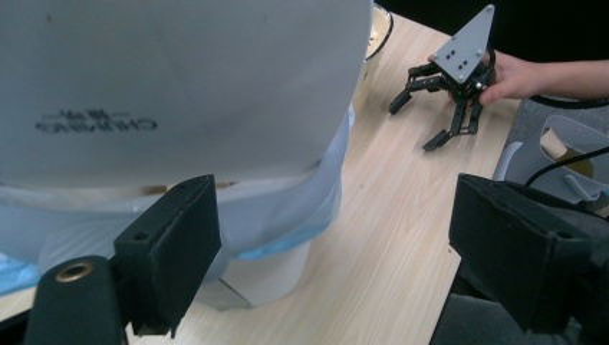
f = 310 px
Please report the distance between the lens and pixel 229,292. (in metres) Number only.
0.272
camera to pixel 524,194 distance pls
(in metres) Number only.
0.581
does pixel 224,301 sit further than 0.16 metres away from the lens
Yes
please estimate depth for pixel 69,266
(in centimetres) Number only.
6.2
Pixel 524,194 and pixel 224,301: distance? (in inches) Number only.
22.5
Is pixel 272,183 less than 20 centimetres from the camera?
Yes
